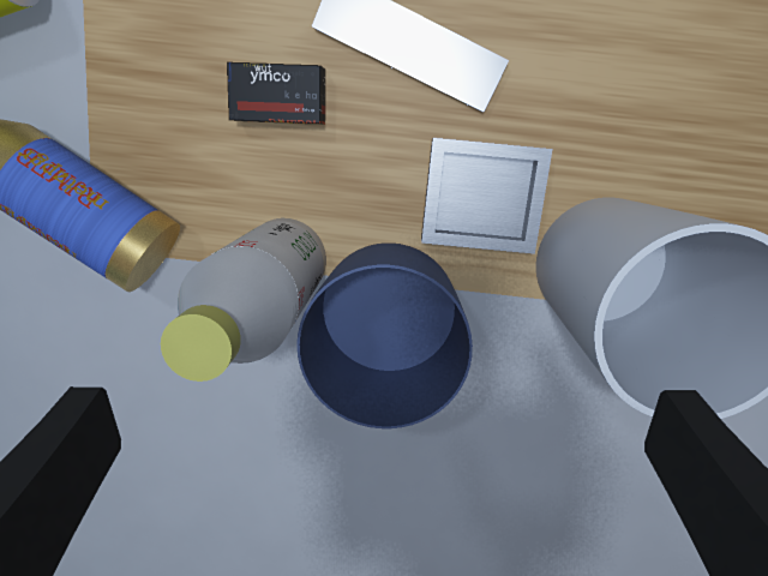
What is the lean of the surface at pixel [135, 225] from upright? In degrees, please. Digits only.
43
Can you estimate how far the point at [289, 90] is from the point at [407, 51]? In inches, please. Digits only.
3
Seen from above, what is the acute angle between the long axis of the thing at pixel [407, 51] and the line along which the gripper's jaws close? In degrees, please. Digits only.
25
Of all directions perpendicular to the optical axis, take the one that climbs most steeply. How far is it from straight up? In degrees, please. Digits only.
74
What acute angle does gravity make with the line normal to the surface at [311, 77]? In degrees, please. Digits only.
0
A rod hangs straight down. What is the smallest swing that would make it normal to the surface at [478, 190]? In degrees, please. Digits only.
0
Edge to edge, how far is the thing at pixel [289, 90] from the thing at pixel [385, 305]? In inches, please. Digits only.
3
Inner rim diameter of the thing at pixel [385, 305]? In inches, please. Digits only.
4
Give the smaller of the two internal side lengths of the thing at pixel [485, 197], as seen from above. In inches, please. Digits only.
2
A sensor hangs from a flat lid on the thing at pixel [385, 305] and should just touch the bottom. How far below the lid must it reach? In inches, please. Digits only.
3
